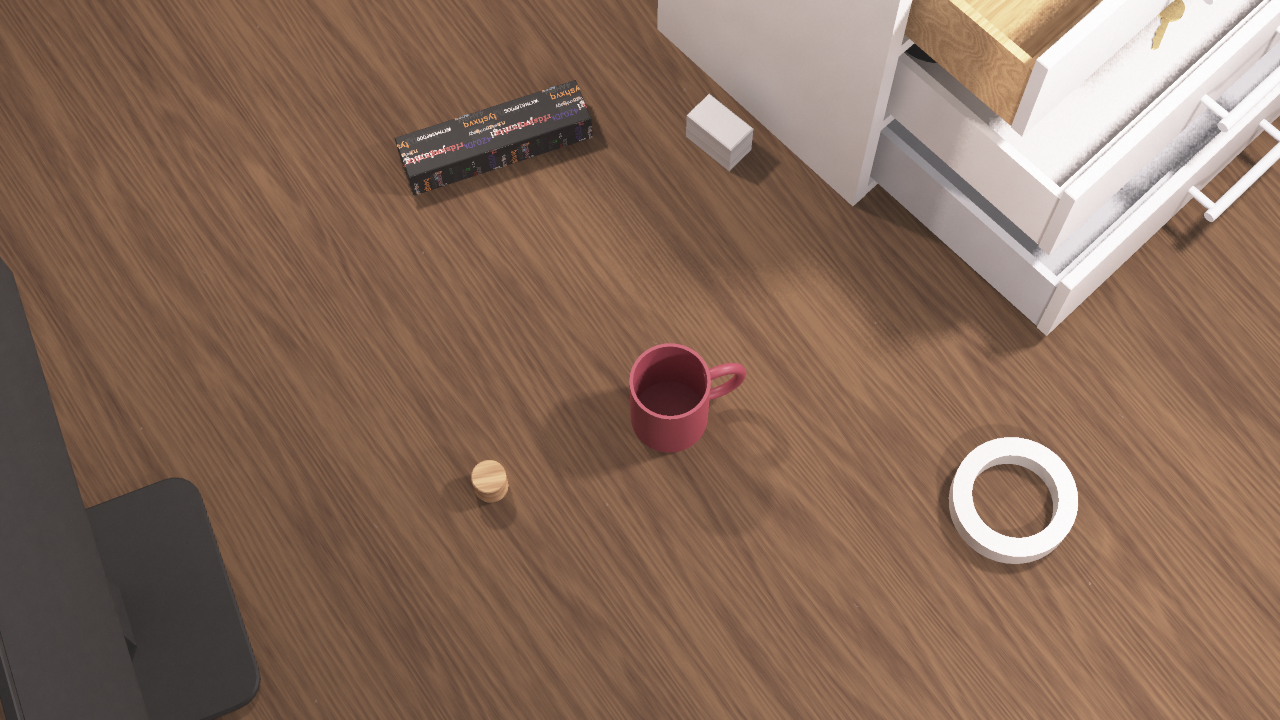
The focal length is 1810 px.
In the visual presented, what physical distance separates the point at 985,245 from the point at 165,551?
77.7 centimetres

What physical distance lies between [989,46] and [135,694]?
32.88 inches

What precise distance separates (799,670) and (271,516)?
0.486 meters

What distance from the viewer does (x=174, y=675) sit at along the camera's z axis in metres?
1.546

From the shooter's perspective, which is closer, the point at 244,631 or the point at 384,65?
the point at 244,631

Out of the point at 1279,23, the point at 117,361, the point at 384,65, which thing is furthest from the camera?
the point at 384,65

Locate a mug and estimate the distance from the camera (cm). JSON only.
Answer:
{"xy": [674, 393], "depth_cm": 164.5}

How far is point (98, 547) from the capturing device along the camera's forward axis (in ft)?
5.210

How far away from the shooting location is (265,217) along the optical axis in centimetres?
171.8

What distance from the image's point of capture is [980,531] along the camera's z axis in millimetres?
1574

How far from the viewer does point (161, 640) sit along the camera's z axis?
61.30 inches

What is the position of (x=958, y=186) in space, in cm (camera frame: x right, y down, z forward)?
(30.0, -16.4, 170.3)

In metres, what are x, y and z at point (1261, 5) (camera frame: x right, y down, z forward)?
(0.527, -0.301, 1.531)

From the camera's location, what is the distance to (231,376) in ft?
5.439

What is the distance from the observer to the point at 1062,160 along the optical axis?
157.2 centimetres

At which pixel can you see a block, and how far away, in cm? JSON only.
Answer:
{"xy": [719, 132], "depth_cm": 169.9}

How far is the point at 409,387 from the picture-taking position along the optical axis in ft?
5.422

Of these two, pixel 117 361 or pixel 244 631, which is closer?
pixel 244 631

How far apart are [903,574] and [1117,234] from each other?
35.0 cm
